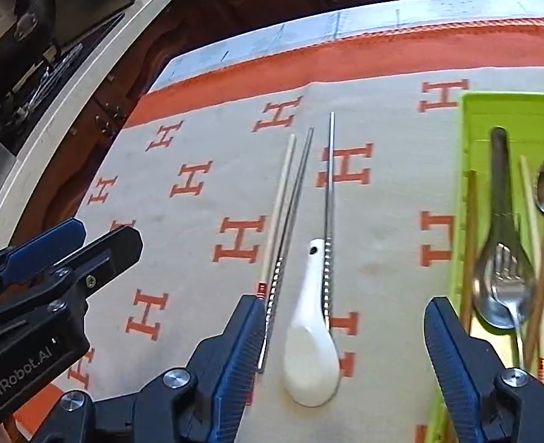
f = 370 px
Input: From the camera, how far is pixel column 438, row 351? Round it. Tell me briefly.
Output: The distance from the camera to pixel column 438, row 351 is 9 cm.
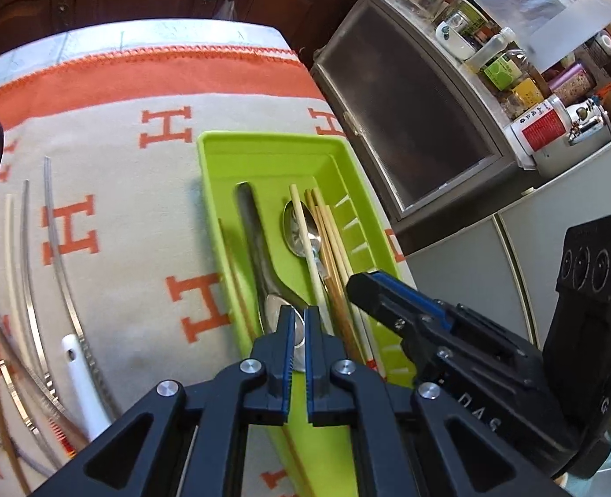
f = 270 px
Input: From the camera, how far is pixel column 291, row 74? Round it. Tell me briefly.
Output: The distance from the camera to pixel column 291, row 74 is 31 cm.
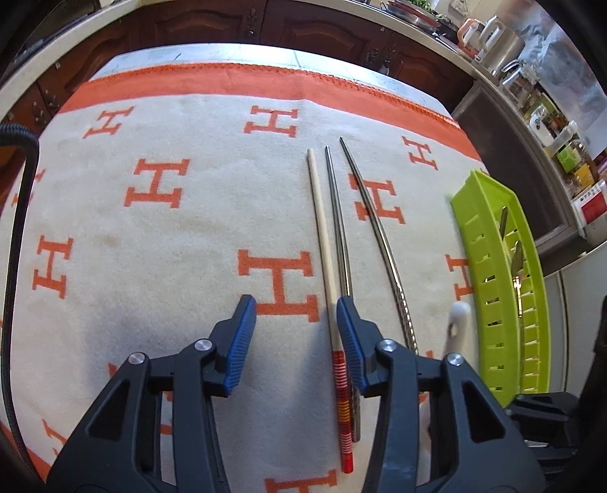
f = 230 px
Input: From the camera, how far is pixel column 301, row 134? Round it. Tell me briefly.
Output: The distance from the camera to pixel column 301, row 134 is 21 cm.
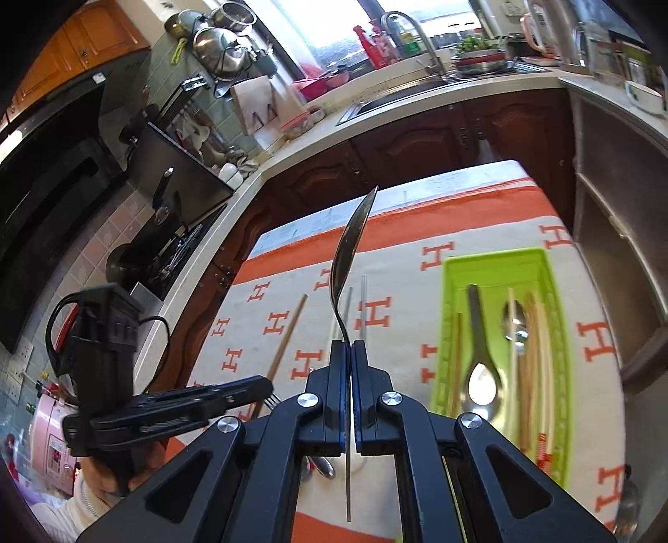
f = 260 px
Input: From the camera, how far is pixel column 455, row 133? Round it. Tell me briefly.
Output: The distance from the camera to pixel column 455, row 133 is 72 cm.
